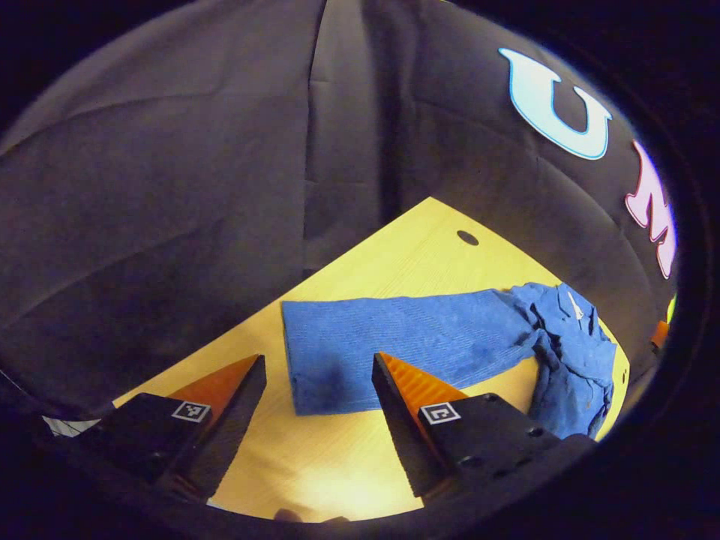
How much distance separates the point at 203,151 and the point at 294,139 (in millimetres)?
241

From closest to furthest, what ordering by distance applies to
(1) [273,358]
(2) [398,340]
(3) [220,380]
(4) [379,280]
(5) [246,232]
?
(3) [220,380] < (1) [273,358] < (2) [398,340] < (4) [379,280] < (5) [246,232]

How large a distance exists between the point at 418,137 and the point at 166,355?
0.983 metres

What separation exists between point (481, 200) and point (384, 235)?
13.34 inches

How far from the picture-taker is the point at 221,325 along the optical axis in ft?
2.050

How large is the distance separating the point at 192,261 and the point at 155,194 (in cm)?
20.6

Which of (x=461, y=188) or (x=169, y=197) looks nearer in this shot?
(x=169, y=197)

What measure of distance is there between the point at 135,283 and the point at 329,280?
1.460ft

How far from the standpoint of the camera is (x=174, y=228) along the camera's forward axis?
0.384m

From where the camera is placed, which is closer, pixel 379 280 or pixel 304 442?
pixel 304 442

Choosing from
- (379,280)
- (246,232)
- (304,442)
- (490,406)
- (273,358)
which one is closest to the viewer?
(490,406)

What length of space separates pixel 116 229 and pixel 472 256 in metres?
0.704

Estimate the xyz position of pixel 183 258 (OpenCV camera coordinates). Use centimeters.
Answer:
(-39.4, -3.3, 43.3)

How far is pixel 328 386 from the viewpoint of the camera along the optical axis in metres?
0.185

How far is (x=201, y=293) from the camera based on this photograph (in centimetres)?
51.6

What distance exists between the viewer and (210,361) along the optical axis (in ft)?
0.545

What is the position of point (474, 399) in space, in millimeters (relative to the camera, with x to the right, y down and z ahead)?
(52, 61, 81)

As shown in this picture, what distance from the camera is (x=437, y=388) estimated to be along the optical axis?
0.103m

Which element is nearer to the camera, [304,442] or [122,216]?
[304,442]

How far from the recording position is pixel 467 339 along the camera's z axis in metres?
0.271

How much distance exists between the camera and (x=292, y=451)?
0.131 metres

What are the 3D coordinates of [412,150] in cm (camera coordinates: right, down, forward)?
(15.5, -35.9, 55.9)

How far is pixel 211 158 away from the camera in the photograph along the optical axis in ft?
1.230
